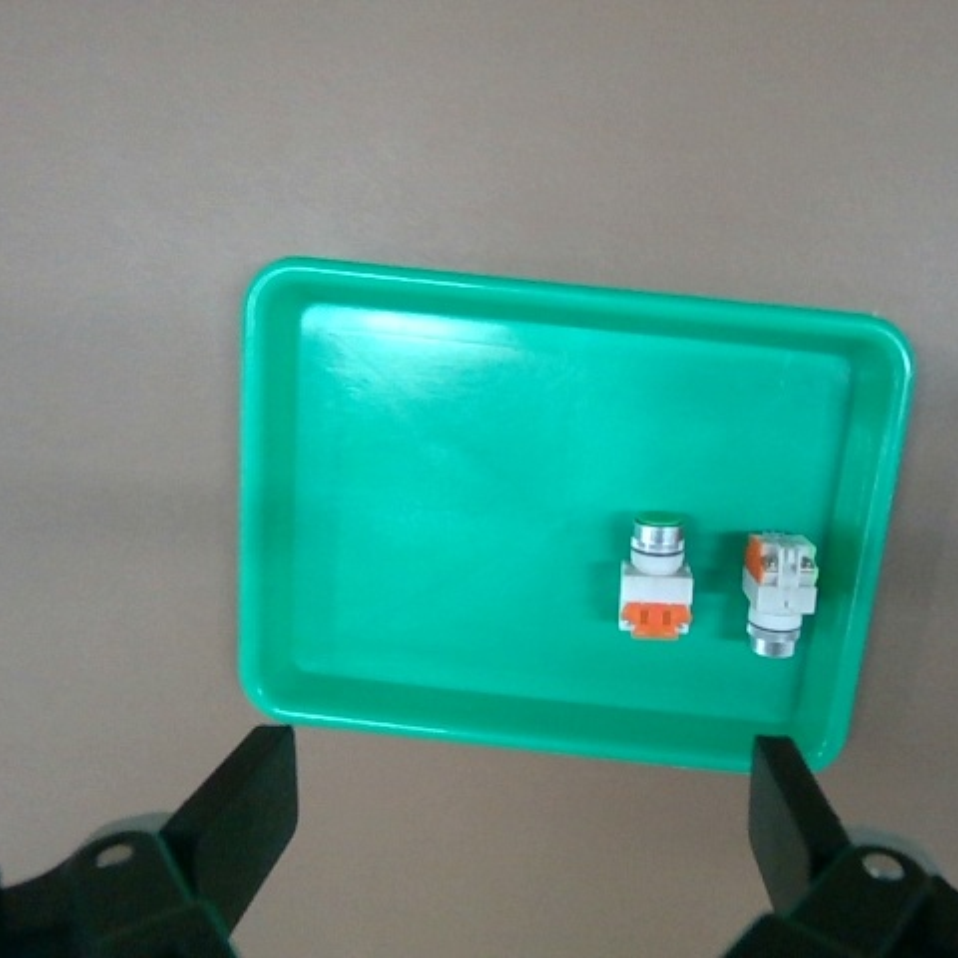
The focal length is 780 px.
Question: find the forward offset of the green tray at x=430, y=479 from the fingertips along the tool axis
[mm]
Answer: 265 mm

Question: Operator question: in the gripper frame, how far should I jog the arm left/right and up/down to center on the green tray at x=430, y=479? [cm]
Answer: left 6.9 cm, up 4.3 cm

